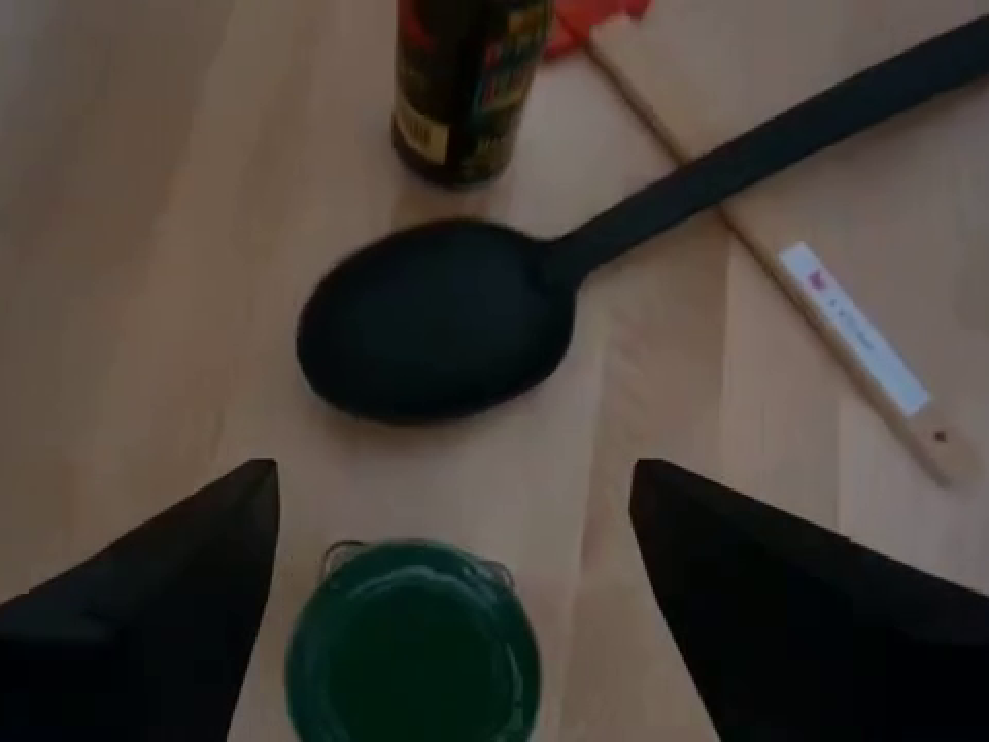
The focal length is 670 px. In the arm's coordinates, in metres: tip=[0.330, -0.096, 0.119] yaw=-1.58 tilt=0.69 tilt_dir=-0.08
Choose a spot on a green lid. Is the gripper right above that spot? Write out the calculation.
Green lid: at (411, 650)
Where the gripper would land: (406, 554)
Error right in the picture ≈ -0.007 m
Error up in the picture ≈ -0.024 m
Picture right, in the arm's axes = (cos(yaw), sin(yaw)) = (cos(-1.58), sin(-1.58)) = (-0.009, -1.000)
Picture up, in the arm's axes = (-sin(yaw), cos(yaw)) = (1.000, -0.009)
Move = error right × picture right + error up × picture up = -0.007 × (-0.009, -1.000) + (-0.024) × (1.000, -0.009) = (-0.024, 0.007) m
Target = tip + move = (0.330, -0.096) + (-0.024, 0.007) = (0.306, -0.089) m
Length of the move = √((-0.024)² + 0.007²) = 0.025 m
Lined up (within 0.02 m)? 0.025 ≥ 0.02, so no
